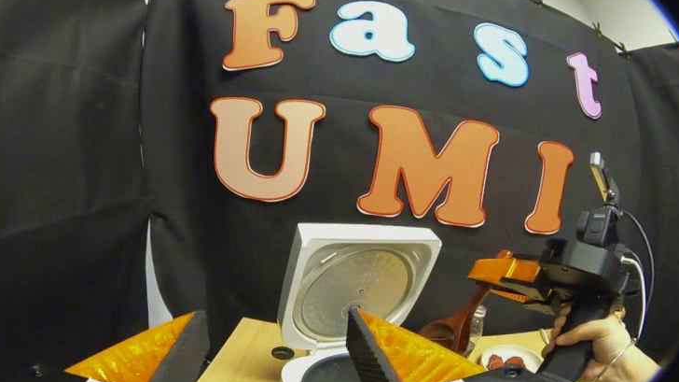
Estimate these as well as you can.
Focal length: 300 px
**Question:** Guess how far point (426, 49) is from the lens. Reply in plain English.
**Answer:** Estimated at 72.1 cm.

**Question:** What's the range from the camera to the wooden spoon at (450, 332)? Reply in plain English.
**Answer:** It's 33.2 cm away.

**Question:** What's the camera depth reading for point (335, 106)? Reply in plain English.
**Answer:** The depth is 72.8 cm.

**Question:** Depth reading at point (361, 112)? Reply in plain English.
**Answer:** Roughly 72.8 cm.

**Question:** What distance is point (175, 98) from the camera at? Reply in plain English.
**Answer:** 75.3 cm.

